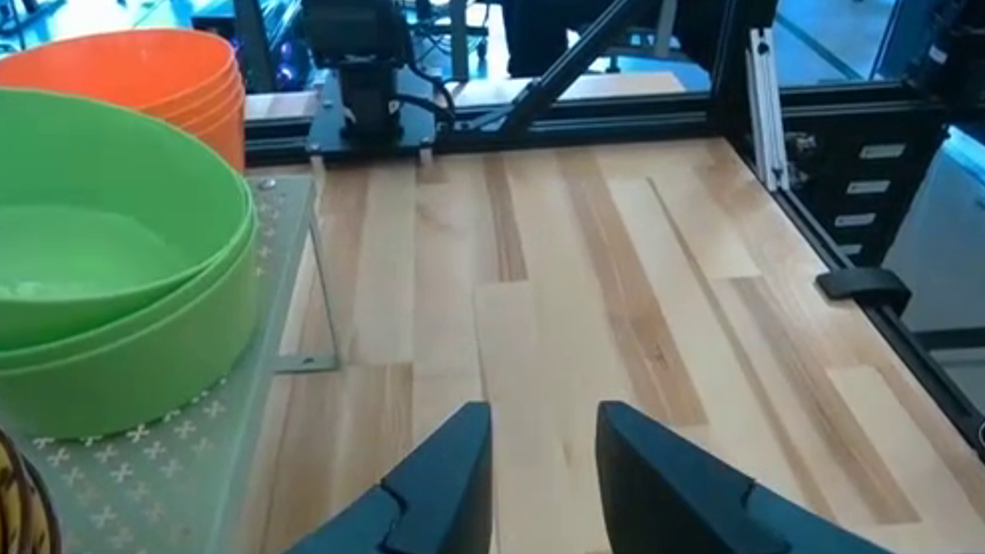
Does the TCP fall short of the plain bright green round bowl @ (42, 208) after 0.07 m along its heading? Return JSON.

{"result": true}

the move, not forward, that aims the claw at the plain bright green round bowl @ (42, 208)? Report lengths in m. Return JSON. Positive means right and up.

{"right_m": -0.19, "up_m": 0.01}

